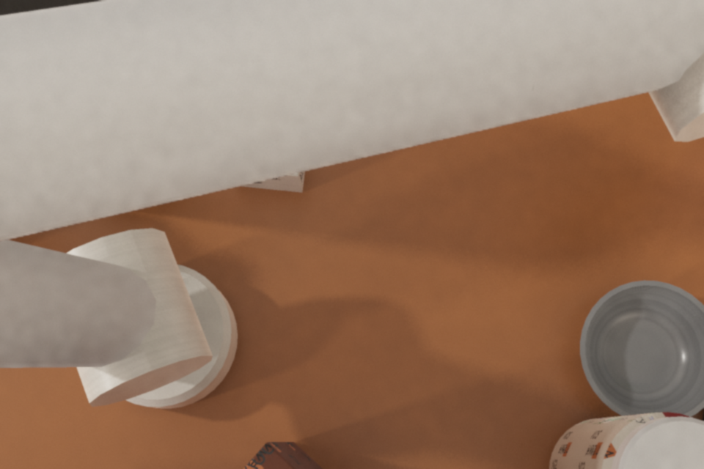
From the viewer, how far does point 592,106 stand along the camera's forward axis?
589 mm

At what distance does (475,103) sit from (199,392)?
1.107 feet

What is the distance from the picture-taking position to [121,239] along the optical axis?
0.440 m

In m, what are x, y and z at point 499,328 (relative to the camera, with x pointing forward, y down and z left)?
(0.557, 0.058, -0.091)

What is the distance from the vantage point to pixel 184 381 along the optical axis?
1.698 ft

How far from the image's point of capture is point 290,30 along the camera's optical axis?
207 millimetres

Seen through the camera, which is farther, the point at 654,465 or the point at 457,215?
the point at 457,215

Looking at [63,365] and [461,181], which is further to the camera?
[461,181]

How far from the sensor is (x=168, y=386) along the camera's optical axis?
517 millimetres

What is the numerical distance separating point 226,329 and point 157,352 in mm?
101

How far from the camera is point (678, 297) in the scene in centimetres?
53.6

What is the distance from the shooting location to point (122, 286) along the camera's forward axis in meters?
0.405

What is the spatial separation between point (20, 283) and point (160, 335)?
11.5cm

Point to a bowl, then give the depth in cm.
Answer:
(646, 349), 54.9 cm

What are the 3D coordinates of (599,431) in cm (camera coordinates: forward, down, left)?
(45.9, 10.0, -12.6)

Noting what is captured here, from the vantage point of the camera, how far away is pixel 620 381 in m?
0.545

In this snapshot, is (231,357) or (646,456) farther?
(231,357)

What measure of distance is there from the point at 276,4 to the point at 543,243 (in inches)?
15.40
